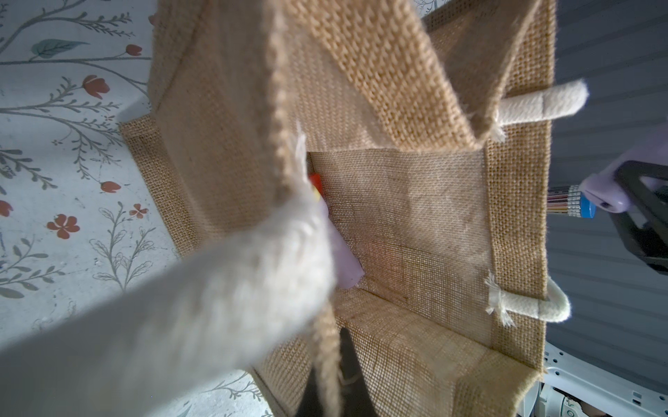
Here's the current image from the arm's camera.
* **closest between the spot at pixel (76,295) and the spot at pixel (499,51):** spot at pixel (499,51)
* **range the spot at pixel (407,116) to the spot at pixel (383,23) (mm):** 26
* **depth to the spot at pixel (515,332) (mm):** 176
* **which farther the spot at pixel (407,116) vs the spot at pixel (580,56):** spot at pixel (580,56)
* **the spot at pixel (427,171) depth (mm):** 181
* **sensor-to-spot at pixel (383,23) distance (mm):** 56
